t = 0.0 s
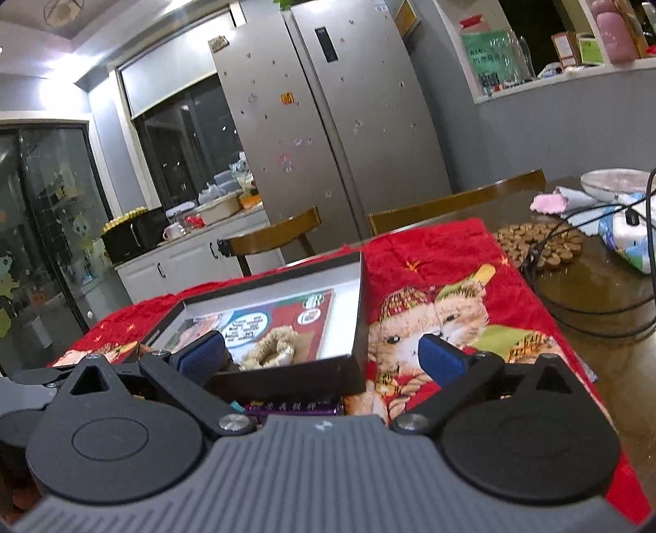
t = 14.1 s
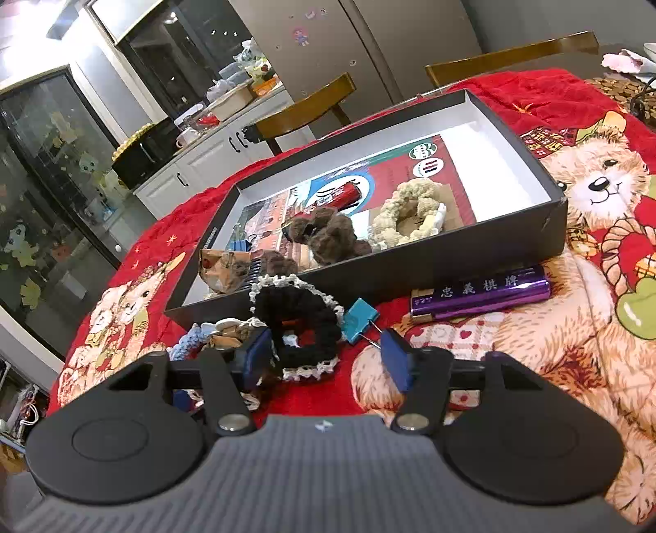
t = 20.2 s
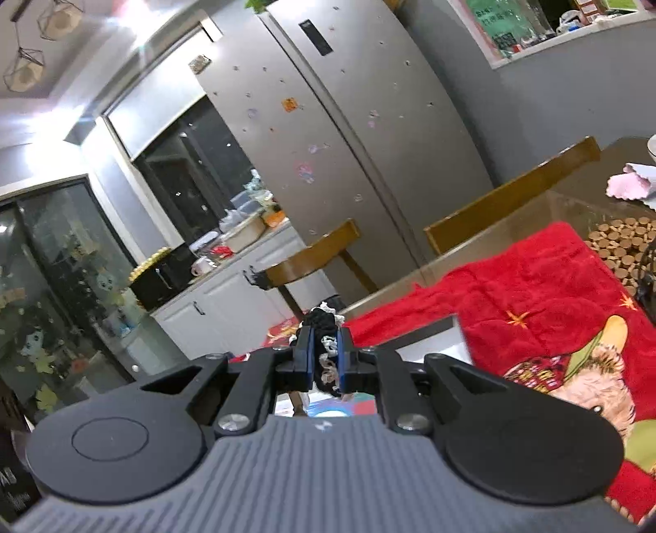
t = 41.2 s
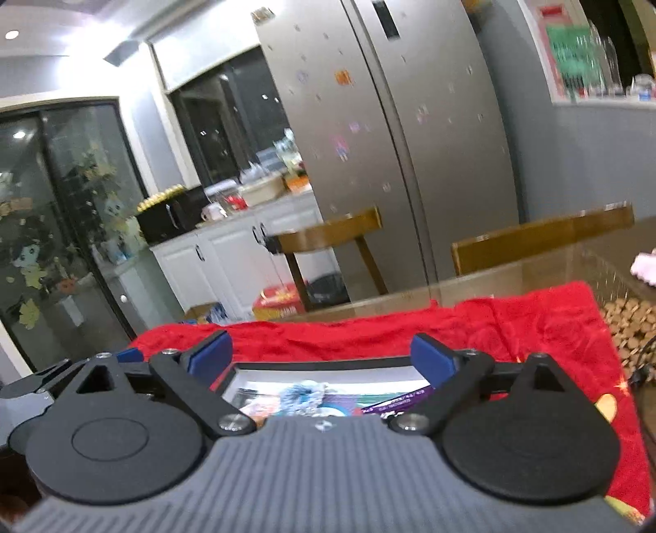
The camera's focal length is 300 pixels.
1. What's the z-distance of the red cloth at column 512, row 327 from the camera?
0.319m.
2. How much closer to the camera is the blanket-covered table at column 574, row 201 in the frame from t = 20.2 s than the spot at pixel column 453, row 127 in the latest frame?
0.748m.
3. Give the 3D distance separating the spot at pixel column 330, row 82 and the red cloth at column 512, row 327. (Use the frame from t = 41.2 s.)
1.165m.
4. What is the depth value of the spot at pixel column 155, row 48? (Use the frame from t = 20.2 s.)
1.634m.
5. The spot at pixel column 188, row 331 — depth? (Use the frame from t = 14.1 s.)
0.271m.
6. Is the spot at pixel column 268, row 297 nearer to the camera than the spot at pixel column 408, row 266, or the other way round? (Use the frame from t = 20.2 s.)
The spot at pixel column 408, row 266.
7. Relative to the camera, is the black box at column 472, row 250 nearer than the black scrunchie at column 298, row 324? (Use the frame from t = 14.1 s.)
Yep.
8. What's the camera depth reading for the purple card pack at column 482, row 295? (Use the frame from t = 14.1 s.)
0.149m.
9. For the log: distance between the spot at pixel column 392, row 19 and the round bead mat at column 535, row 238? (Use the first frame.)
1.427m.
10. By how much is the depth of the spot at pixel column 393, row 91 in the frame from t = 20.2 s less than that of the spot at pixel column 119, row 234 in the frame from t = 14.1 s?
0.733m.
